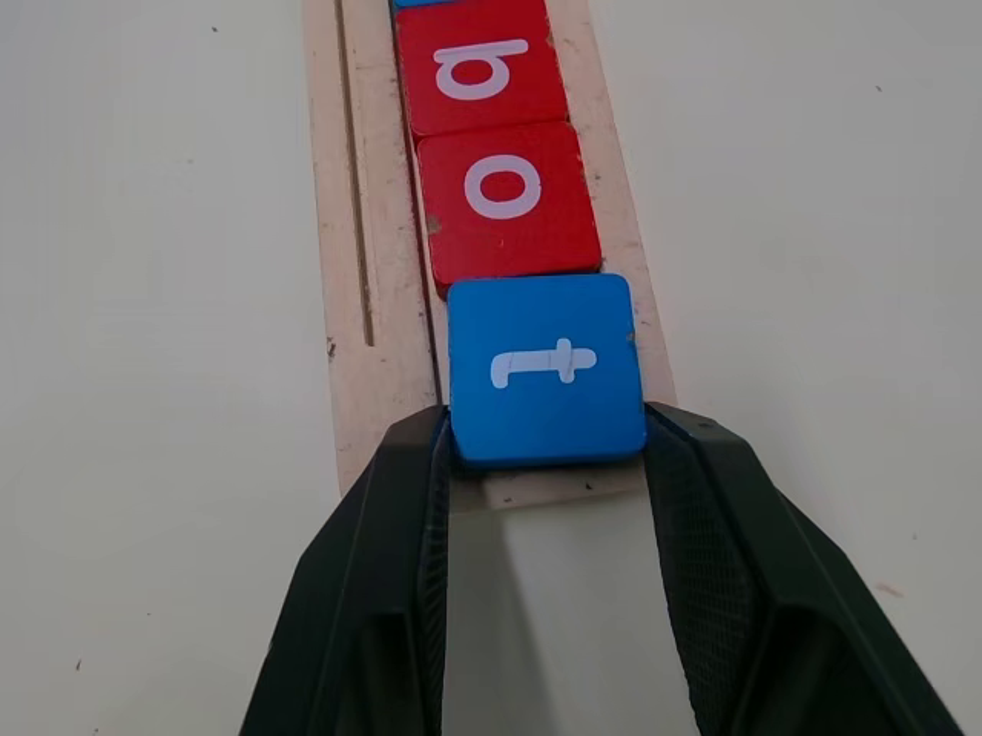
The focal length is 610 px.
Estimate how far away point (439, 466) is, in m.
0.083
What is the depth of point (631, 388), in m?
0.093
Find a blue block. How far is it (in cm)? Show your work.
Location: (543, 353)
Endpoints: (540, 278), (550, 463)
Apparent size = √((550 − 540)² + (463 − 278)²) = 185 px
True size ≈ 3.0 cm
Depth = focal length × true size ÷ apparent size = 610 × 3.0 ÷ 185 = 9.9 cm
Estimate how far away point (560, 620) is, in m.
0.102
